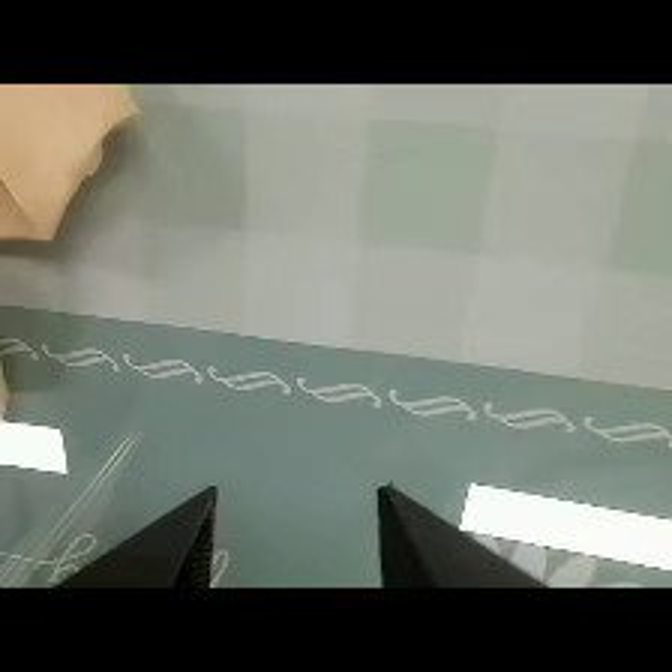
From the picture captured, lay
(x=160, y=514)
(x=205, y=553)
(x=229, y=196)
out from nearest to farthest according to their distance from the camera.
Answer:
(x=205, y=553)
(x=229, y=196)
(x=160, y=514)

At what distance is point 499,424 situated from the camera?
10.31 inches

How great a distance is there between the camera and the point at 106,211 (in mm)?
255

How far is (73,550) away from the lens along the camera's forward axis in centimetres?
33.2

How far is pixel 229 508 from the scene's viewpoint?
0.997 feet

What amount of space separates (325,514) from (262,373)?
2.76 inches

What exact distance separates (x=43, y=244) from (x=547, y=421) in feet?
0.67

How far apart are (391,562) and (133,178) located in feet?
0.53

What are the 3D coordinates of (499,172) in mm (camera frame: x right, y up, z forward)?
(67, 65, 222)

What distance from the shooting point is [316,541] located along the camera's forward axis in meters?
0.30

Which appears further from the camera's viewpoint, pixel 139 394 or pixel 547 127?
pixel 139 394

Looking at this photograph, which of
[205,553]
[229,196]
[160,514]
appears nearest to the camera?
[205,553]

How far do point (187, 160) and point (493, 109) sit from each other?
10.3cm

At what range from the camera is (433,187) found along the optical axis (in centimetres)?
22.8

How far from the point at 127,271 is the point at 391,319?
0.335 ft

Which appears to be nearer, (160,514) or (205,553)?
(205,553)

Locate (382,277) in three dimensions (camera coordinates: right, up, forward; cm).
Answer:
(3.2, 3.4, 24.5)

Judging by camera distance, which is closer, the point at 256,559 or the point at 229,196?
the point at 229,196

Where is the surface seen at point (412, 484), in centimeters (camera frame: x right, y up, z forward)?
(4.9, -4.5, 28.1)

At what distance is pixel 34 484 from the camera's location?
0.32 m

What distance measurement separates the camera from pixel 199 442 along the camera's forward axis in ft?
0.96

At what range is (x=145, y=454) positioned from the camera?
0.30m

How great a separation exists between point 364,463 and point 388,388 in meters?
0.04
